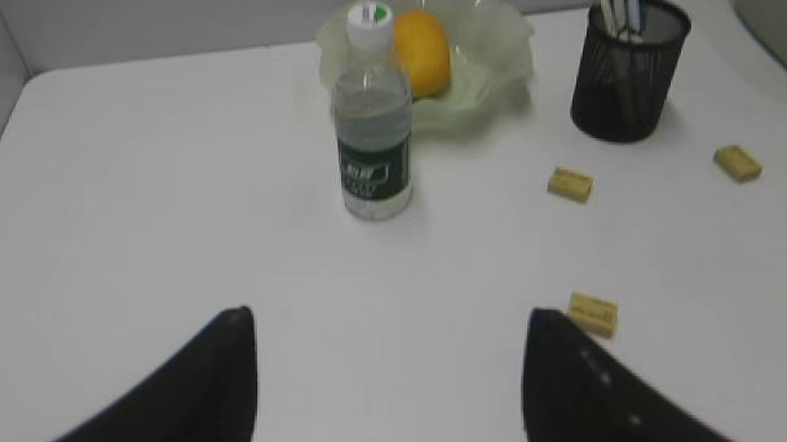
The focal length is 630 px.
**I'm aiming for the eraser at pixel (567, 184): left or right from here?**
right

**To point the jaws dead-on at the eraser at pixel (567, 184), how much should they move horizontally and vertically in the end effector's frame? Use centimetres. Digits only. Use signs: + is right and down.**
15.6, 11.5

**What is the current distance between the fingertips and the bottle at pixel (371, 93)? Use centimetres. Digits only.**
34.8

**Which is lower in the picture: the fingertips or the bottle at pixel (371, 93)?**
the fingertips

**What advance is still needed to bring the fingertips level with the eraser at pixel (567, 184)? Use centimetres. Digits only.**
39.4

